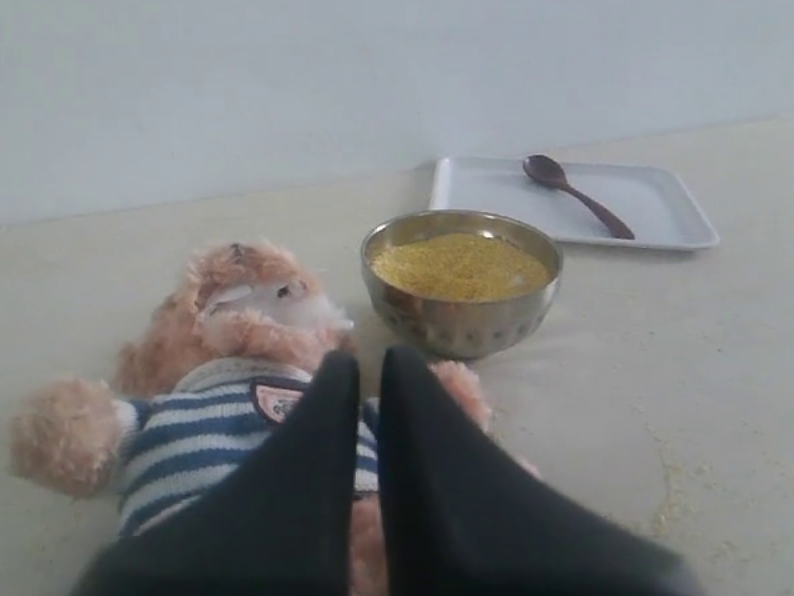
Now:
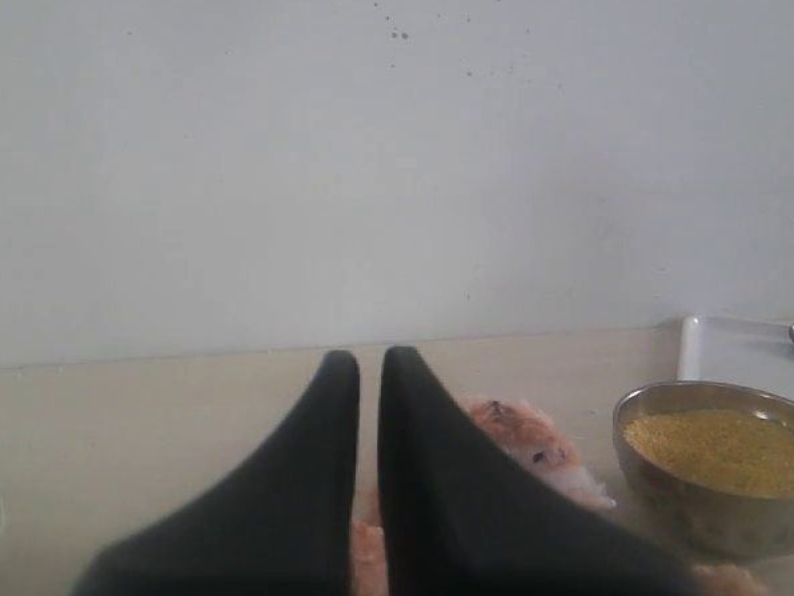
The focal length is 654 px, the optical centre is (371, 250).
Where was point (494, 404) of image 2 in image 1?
[235, 246]
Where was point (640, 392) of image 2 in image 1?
[386, 226]
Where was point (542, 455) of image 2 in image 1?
[286, 289]
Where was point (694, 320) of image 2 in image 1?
[446, 160]
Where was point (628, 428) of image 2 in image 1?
[376, 259]
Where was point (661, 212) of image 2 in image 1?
[413, 55]
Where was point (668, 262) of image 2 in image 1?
[421, 105]
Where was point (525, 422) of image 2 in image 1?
[266, 259]
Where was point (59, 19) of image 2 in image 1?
out of view
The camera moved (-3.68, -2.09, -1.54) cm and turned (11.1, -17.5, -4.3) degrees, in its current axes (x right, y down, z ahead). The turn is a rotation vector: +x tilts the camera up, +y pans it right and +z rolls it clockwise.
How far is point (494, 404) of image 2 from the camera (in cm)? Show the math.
In image 1: (235, 246)
Lens distortion: small
With the camera's turn undone = (235, 246) rotated by (-11.1, 17.5, 4.3) degrees = (433, 371)
Shift in x = 433 - 494 = -61 px
Pixels from centre = 433 - 371 = 62 px
Depth = (focal length × move right - pixels from centre × move ahead) / shift = (654 × (-3.68) - 62 × (-1.54)) / (-61) = (-2406.72 - (-95.48)) / (-61) = -2311.24 / (-61) = 37.9 cm
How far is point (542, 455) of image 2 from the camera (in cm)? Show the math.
In image 1: (286, 289)
Lens distortion: small
With the camera's turn undone = (286, 289) rotated by (-11.1, 17.5, 4.3) degrees = (481, 422)
Shift in x = 481 - 542 = -61 px
Pixels from centre = 481 - 371 = 110 px
Depth = (focal length × move right - pixels from centre × move ahead) / shift = (654 × (-3.68) - 110 × (-1.54)) / (-61) = (-2406.72 - (-169.4)) / (-61) = -2237.32 / (-61) = 36.7 cm
